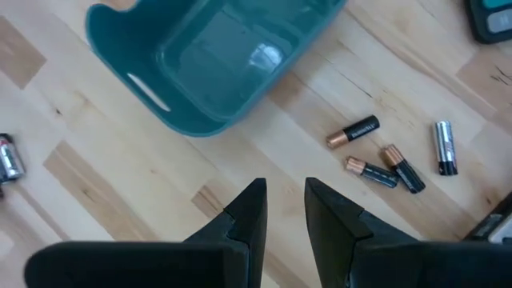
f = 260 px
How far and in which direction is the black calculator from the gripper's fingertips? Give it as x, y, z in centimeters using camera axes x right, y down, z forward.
[19.1, -11.9, 11.6]

